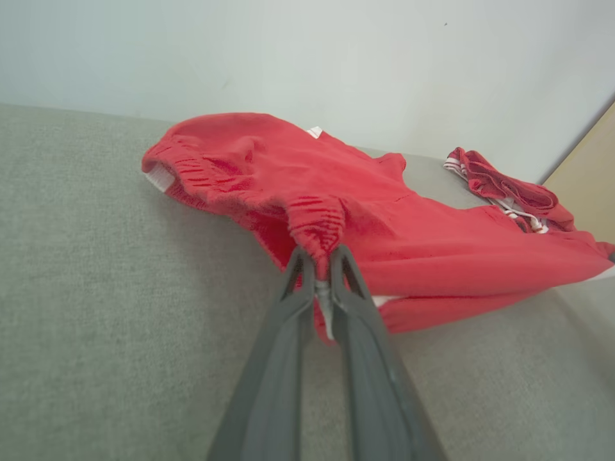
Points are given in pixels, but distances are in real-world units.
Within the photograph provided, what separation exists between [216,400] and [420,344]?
0.129 meters

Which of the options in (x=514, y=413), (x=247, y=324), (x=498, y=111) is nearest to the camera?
(x=247, y=324)

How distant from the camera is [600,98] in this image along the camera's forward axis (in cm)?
94.4

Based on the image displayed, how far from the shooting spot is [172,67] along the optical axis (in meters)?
0.448

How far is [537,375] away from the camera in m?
0.216

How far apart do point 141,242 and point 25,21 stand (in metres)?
0.386

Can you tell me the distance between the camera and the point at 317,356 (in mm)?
160

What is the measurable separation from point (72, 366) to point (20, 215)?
0.097m

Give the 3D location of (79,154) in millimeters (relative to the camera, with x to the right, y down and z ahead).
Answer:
(-164, -55, 221)

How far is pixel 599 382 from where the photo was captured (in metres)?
0.240

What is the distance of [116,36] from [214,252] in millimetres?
388

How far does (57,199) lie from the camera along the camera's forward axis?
180 mm

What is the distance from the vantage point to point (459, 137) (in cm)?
81.0

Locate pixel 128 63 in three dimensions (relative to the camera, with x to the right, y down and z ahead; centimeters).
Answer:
(-24.3, -22.8, 42.2)

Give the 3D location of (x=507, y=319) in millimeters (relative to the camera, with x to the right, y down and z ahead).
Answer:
(166, 73, 248)

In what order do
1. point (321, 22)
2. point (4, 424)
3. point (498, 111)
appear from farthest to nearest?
point (498, 111) > point (321, 22) > point (4, 424)

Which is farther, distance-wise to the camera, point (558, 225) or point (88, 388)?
point (558, 225)

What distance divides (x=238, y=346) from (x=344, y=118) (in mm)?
569

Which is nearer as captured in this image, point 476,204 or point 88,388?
point 88,388

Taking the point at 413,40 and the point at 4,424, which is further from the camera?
the point at 413,40

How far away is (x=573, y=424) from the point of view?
7.73 inches

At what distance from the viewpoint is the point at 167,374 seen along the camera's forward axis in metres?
0.129

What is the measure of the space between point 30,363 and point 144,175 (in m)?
0.143
